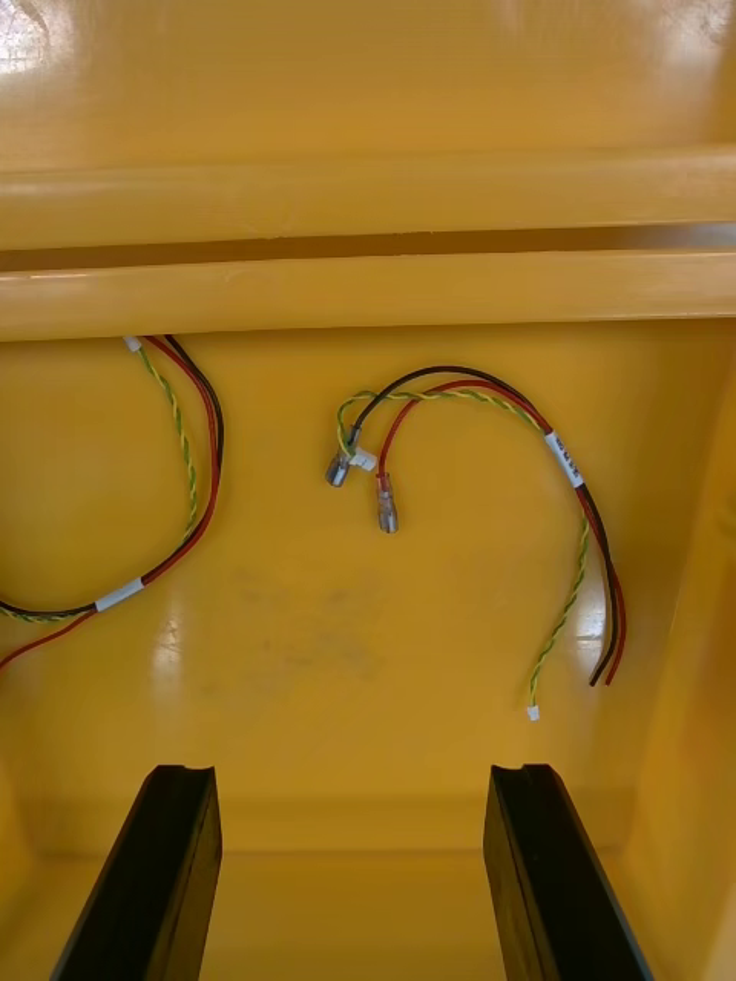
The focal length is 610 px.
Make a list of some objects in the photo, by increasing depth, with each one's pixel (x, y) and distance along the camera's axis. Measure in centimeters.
1. yellow plastic bin: [324, 201]; 12.7 cm
2. red black wire harness: [169, 347]; 20.2 cm
3. red black wire harness: [611, 659]; 25.4 cm

